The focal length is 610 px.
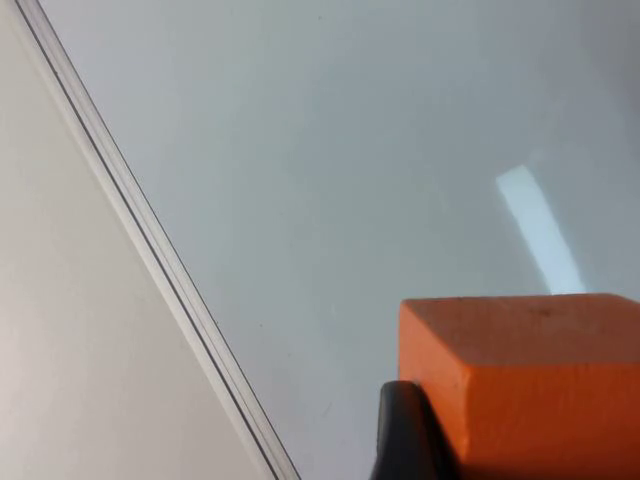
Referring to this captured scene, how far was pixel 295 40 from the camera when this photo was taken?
0.349 meters

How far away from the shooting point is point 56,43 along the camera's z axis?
35.2 cm

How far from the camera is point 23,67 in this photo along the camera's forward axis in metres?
0.351

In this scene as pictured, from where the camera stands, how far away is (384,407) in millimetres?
102

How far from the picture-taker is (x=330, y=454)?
1.042 ft

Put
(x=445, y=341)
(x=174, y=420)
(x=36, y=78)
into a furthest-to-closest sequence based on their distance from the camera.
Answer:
(x=36, y=78) > (x=174, y=420) > (x=445, y=341)

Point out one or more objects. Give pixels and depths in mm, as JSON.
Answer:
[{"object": "orange cube", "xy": [530, 380], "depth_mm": 93}]

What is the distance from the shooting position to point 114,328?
0.329m

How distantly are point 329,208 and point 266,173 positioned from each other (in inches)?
1.58

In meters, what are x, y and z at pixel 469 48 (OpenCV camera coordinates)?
(0.082, -0.114, 0.346)

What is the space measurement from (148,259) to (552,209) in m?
0.220

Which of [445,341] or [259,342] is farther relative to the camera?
[259,342]

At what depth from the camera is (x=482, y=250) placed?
330 mm

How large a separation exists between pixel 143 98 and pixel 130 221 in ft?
0.230

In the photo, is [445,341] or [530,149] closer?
[445,341]

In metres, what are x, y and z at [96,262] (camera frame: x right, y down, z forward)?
(-0.123, 0.006, 0.334)

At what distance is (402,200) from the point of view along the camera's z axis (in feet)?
1.098
